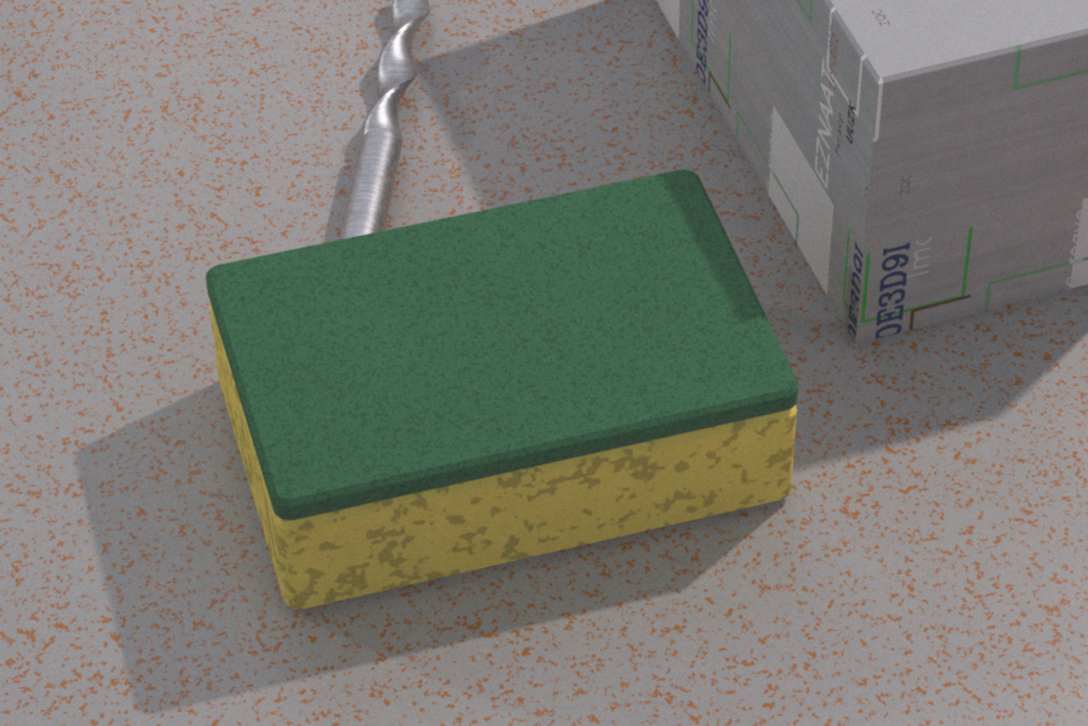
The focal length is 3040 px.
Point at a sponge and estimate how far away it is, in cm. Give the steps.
Location: (500, 386)
Opposite edges: (237, 442), (767, 321)
Apparent size = sqrt((767 - 237)^2 + (442 - 321)^2) = 544 px
Real size ≈ 10.9 cm
Depth = focal length * real size / apparent size = 3040 * 10.9 / 544 = 60.9 cm
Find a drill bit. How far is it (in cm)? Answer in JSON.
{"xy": [384, 126], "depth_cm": 68.7}
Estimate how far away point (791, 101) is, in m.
0.65
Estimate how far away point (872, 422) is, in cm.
63.1
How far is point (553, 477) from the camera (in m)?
0.59
